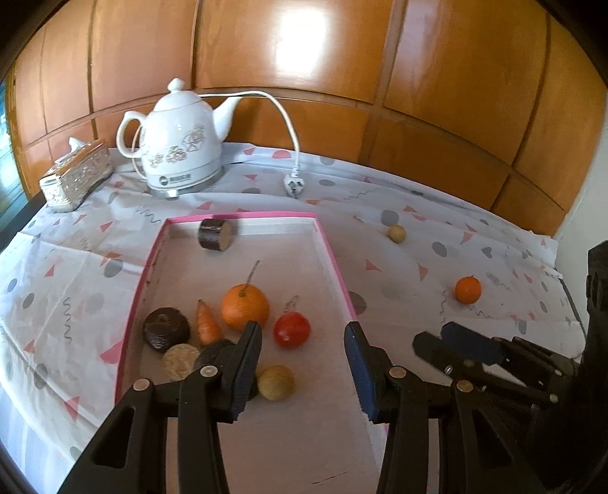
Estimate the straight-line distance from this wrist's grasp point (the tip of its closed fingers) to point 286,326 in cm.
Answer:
4.9

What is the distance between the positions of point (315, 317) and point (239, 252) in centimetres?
11.5

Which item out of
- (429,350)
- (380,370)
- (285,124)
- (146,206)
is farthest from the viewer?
(285,124)

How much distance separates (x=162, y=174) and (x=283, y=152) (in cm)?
23.1

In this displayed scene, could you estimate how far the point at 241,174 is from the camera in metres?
0.40

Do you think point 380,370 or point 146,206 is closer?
point 380,370

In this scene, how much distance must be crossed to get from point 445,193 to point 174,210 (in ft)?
1.78

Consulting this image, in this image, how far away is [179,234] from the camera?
258mm

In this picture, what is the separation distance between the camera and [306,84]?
1.142ft

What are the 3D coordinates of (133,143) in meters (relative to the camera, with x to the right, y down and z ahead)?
(-0.349, -0.251, 0.342)

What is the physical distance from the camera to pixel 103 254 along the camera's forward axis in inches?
9.06

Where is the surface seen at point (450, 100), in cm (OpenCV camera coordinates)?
(30.2, -33.3, 31.1)

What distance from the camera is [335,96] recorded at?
364mm

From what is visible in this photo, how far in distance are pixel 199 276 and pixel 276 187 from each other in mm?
219

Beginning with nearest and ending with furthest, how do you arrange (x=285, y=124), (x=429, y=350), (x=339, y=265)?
(x=429, y=350)
(x=339, y=265)
(x=285, y=124)

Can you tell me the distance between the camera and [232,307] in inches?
6.86

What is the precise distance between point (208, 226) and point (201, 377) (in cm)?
19.1

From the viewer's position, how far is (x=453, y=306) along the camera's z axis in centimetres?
25.4

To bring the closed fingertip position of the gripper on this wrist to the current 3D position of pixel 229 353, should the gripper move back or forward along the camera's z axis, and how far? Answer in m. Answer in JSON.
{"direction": "back", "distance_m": 0.033}

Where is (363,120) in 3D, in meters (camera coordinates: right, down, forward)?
(0.122, -0.287, 0.389)

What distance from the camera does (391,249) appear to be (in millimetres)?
304

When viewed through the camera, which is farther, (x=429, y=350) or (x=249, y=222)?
(x=249, y=222)

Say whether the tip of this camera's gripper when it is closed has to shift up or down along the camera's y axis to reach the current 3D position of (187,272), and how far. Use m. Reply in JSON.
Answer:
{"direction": "up", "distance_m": 0.026}

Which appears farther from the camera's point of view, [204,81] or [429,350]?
[204,81]

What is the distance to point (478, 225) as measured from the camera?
0.42 meters

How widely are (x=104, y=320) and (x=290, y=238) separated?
0.24 m

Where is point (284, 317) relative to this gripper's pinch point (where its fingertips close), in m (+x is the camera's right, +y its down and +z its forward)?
(-0.013, 0.007, 0.053)
